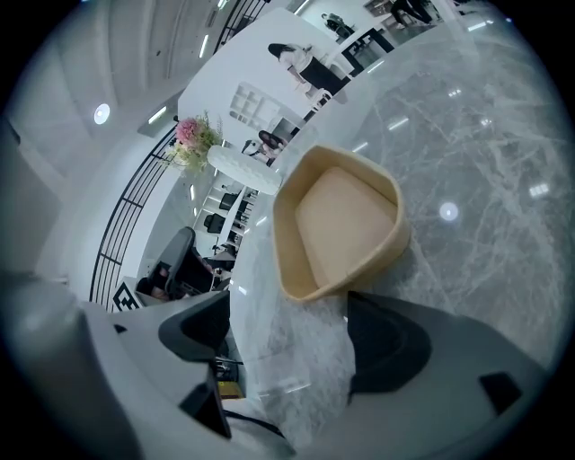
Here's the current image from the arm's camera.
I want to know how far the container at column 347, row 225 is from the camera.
The depth is 0.130 metres.
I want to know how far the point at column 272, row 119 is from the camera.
The depth is 2.706 metres.
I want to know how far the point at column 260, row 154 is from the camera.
The depth is 3.548 metres.
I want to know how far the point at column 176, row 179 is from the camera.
The depth is 2.800 metres.
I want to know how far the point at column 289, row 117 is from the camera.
The depth is 2.594 metres.
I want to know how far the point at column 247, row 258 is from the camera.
The depth is 0.393 metres.
